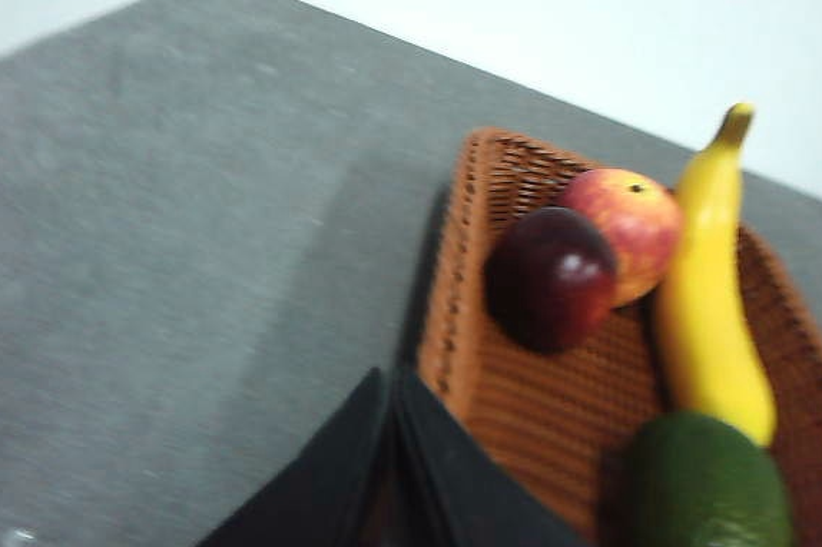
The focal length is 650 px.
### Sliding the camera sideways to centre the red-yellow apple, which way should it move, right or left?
Right

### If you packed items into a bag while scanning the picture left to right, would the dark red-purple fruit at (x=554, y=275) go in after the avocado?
No

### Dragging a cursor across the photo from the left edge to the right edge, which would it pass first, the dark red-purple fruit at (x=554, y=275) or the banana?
The dark red-purple fruit

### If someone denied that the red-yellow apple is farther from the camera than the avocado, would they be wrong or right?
Wrong

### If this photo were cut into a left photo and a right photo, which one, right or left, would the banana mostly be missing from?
Left

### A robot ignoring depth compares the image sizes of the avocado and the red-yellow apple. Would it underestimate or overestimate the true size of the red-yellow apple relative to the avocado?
Underestimate

